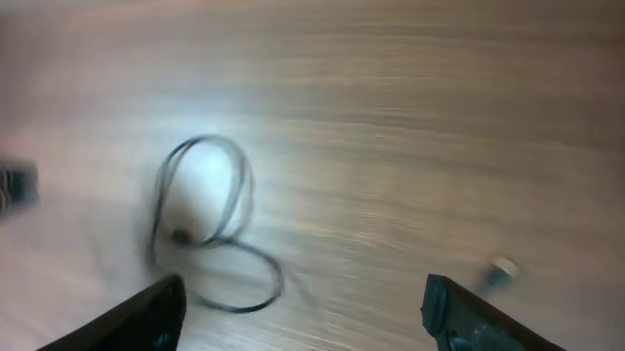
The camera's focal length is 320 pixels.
farther one between the spot at (x=60, y=115) and the spot at (x=419, y=150) = spot at (x=60, y=115)
the spot at (x=36, y=131) distance from viewpoint (cm) = 61
the spot at (x=296, y=163) distance from viewpoint (cm) = 43
Euclidean the spot at (x=70, y=212)–the spot at (x=419, y=150) (cm) = 57
the spot at (x=253, y=157) camera distance (cm) = 45
viewer distance to the spot at (x=70, y=212) (cm) = 53
3D dist the spot at (x=36, y=131) to the spot at (x=253, y=157) (cm) = 48
